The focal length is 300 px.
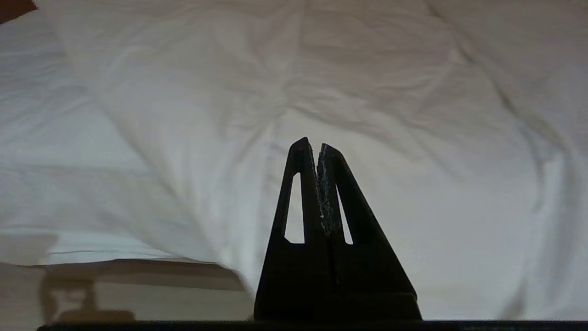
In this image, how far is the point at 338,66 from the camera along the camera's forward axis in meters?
0.593

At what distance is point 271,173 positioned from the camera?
1.340 feet

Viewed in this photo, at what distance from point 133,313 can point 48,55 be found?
67.8 centimetres

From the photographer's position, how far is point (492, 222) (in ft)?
1.376

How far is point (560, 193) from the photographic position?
1.322ft

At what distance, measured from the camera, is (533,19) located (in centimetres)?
65.7

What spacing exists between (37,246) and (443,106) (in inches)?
32.11

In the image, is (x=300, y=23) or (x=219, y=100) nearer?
(x=219, y=100)

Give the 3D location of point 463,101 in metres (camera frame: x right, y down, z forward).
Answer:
(0.297, -0.116, 0.522)

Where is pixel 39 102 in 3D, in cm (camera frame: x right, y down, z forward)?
(-45.4, -11.4, 52.2)

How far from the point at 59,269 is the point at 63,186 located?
56.1 centimetres

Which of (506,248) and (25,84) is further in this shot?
(25,84)

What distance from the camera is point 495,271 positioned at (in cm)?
42.8

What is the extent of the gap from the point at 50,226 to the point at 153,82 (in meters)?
0.389

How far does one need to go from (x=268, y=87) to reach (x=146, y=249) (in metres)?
0.400

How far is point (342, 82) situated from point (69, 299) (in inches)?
36.85

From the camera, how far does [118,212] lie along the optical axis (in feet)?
1.726

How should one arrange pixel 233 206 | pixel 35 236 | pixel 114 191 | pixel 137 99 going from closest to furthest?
1. pixel 233 206
2. pixel 137 99
3. pixel 114 191
4. pixel 35 236

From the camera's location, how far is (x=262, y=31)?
0.636 metres

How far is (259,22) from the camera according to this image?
0.647 m

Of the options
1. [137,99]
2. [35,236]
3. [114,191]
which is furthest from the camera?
[35,236]

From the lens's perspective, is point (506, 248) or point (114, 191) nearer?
point (506, 248)

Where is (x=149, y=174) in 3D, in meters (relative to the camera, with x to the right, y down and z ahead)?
(-0.224, 0.011, 0.455)
